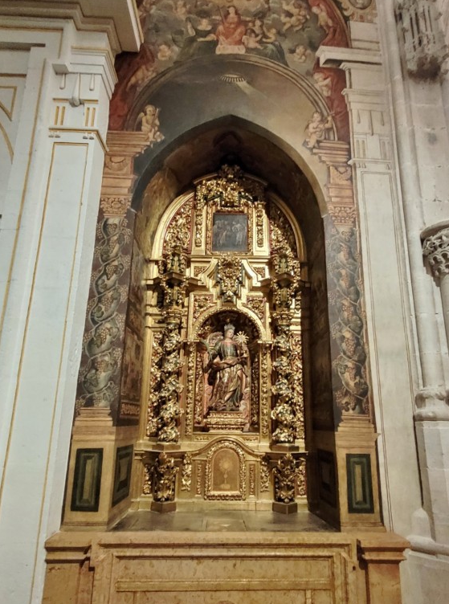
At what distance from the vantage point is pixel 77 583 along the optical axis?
10.8ft

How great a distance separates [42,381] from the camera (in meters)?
3.60

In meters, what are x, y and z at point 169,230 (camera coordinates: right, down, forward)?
(-0.80, -1.03, 5.88)

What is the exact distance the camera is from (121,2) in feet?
14.7

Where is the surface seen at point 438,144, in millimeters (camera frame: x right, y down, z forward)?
(2428, -1778, 4477)

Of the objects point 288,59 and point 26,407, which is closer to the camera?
point 26,407

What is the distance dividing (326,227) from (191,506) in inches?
146

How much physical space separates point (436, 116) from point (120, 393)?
15.5ft

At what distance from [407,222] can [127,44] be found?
3919mm

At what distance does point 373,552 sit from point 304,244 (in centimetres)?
376

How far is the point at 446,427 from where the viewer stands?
11.7 ft

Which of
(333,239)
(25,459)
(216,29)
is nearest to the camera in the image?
(25,459)

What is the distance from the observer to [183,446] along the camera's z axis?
506 cm

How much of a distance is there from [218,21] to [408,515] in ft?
20.0

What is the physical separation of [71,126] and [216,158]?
2.15 meters

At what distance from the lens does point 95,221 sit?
437 cm

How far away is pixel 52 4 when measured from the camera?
4.55 meters

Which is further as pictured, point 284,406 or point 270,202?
point 270,202

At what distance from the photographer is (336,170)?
4664 millimetres

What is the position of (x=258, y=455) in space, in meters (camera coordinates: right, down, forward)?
(0.44, 1.96, 4.99)

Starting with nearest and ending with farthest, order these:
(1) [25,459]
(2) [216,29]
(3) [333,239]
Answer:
(1) [25,459] < (3) [333,239] < (2) [216,29]

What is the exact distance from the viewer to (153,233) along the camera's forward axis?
18.7 ft
